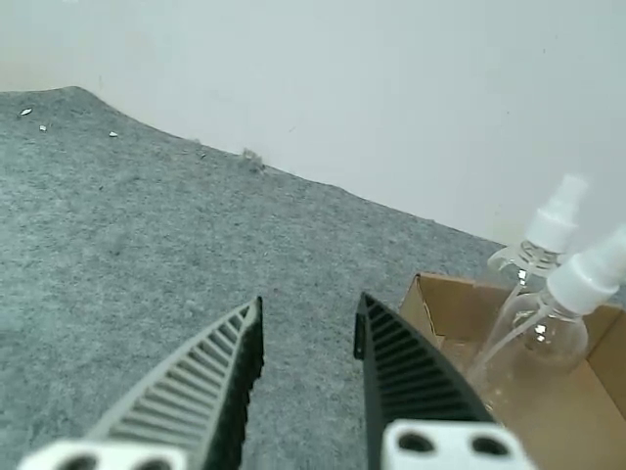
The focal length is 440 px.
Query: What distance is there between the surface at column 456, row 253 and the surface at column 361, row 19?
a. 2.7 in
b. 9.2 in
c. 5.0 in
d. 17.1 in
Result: b
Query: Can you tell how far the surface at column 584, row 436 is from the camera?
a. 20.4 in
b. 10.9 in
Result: b
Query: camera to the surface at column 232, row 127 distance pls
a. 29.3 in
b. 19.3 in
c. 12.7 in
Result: b
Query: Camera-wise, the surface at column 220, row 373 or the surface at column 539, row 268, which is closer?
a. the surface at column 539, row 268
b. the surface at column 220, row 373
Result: b
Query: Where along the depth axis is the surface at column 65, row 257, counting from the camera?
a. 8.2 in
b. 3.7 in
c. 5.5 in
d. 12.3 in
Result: d
